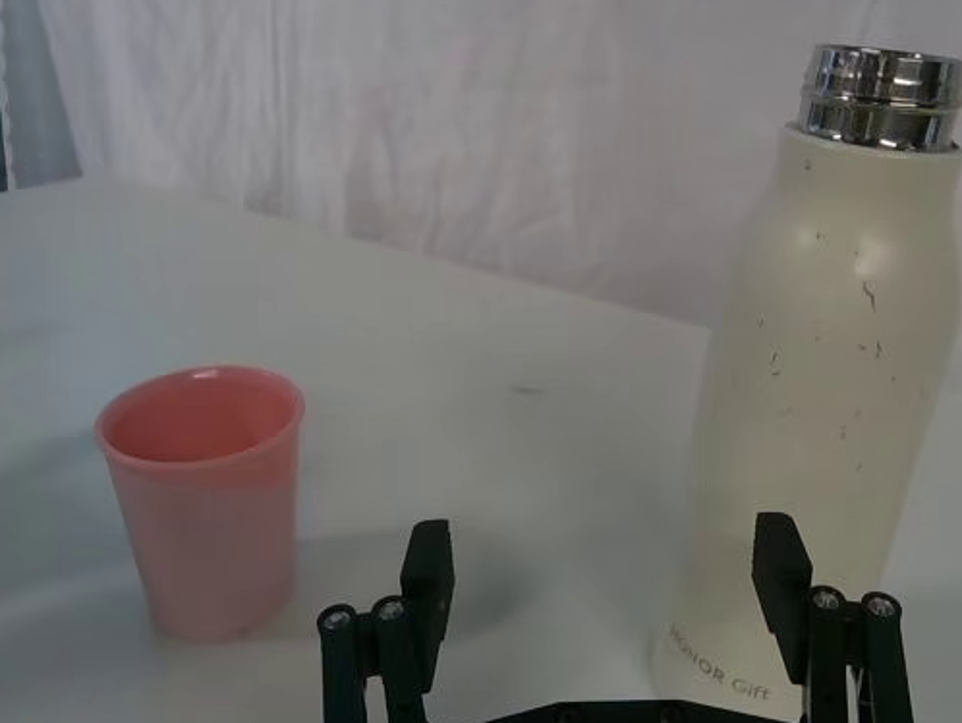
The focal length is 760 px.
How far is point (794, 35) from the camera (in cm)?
55.5
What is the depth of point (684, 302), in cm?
65.7
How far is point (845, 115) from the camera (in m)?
0.183
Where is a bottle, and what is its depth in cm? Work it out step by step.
Pixel: (831, 341)
Edges: (710, 349), (930, 414)
Size in the image = sqrt((930 - 710)^2 + (414 - 349)^2) = 229 px
Real size ≈ 6.1 cm
Distance = focal length * real size / size in the image = 760 * 6.1 / 229 = 20.2 cm
